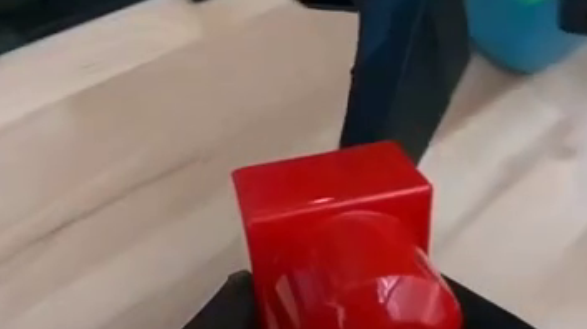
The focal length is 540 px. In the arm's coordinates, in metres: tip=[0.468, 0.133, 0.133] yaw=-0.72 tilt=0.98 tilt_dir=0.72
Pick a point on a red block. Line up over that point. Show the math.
Red block: pixel (340, 270)
Where the gripper would land: (337, 298)
Offset right in the picture ≈ -0.012 m
Offset up in the picture ≈ -0.016 m, ignoring height (the point only appears above the landing spot because of the viewpoint)
Picture right, in the arm's axes = (cos(yaw), sin(yaw)) = (cos(-0.72), sin(-0.72)) = (0.752, -0.659)
Picture up, in the arm's axes = (-sin(yaw), cos(yaw)) = (0.659, 0.752)
Move = offset right * picture right + offset up * picture up = -0.012 * (0.752, -0.659) + (-0.016) * (0.659, 0.752) = (-0.020, -0.004) m
Target = tip + move = (0.468, 0.133) + (-0.020, -0.004) = (0.448, 0.129) m
Distance to move = sqrt((-0.020)^2 + (-0.004)^2) = 0.02040 m
Lined up to begin with (within 0.02 m)? 0.02040 >= 0.02, so no
